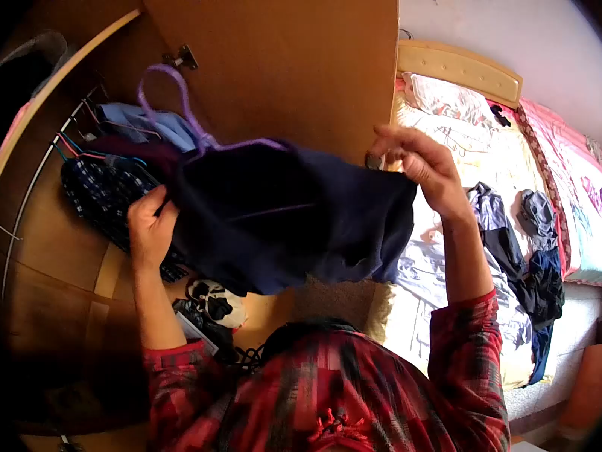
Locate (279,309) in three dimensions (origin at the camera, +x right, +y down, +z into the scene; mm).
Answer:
(-128, 483, 1270)

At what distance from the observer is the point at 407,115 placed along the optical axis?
1270 millimetres

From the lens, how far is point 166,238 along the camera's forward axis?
0.778ft

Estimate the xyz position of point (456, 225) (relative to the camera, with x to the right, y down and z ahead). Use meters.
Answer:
(0.186, -0.001, 0.230)

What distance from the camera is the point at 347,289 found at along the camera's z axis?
51.96 inches

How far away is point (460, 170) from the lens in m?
1.072

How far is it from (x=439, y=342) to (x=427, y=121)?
1.440 meters

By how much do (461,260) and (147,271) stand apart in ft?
1.273

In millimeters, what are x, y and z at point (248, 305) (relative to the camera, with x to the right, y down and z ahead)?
(-306, 461, 1262)

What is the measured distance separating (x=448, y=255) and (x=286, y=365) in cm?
27.9

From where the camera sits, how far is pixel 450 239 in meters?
0.252

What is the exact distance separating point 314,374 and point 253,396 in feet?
0.286

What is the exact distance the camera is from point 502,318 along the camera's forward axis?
0.655 meters

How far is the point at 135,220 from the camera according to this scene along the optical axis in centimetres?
20.9

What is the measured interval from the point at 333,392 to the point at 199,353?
23.2 centimetres

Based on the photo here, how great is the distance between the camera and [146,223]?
0.218 metres

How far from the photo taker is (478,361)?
7.35 inches
